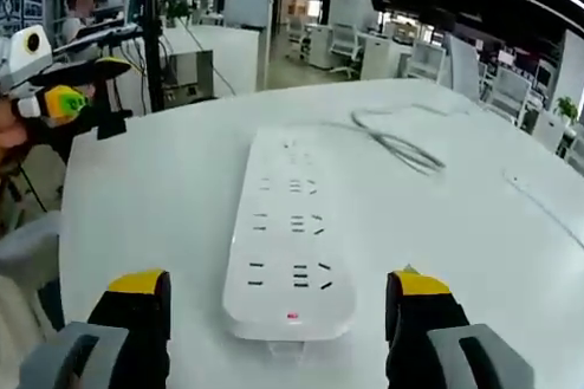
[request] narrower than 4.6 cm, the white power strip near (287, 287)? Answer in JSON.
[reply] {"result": false}
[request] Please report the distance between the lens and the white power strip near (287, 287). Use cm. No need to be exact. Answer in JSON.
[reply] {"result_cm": 12}
